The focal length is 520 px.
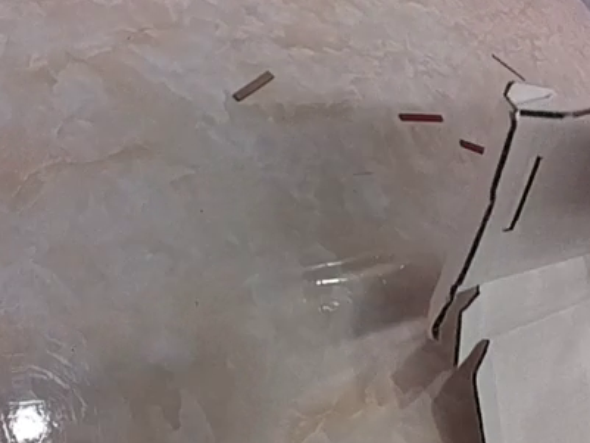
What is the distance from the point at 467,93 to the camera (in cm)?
34.1

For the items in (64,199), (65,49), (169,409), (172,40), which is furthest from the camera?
(172,40)

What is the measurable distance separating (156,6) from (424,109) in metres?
0.167

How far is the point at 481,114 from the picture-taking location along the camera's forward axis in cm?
33.5

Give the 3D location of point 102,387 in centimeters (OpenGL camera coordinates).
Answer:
(-6.4, -5.4, -15.7)

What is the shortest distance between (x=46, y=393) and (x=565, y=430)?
227 mm

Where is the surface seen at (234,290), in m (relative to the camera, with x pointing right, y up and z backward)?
(-0.023, -0.026, -0.195)

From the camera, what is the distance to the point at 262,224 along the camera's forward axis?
0.216 meters

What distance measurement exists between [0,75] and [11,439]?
0.152m

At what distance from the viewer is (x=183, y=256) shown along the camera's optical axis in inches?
7.62

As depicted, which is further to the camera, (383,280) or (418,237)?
(418,237)

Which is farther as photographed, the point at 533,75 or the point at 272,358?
the point at 533,75

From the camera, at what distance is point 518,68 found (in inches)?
15.93

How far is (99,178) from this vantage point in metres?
0.195

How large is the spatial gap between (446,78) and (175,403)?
0.277 meters

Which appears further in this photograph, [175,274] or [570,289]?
[570,289]

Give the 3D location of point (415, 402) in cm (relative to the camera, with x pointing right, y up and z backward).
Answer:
(5.0, -7.4, -20.2)

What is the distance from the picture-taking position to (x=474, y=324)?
0.191 metres

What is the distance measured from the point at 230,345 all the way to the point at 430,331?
0.093m

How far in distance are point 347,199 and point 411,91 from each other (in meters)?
0.109

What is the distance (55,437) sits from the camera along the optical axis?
0.468 ft

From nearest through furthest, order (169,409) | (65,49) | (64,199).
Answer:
(169,409) < (64,199) < (65,49)

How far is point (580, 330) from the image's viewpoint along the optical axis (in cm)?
23.0
